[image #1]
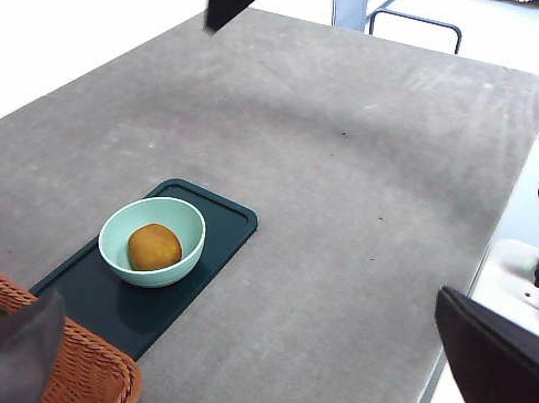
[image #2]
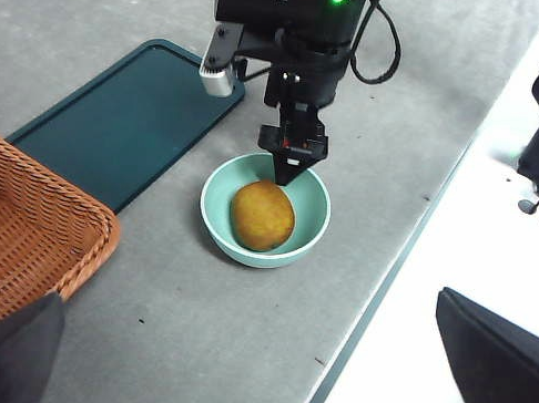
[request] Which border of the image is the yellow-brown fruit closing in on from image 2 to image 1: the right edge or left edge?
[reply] left edge
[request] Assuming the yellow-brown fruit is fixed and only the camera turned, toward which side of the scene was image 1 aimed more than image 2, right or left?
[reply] right
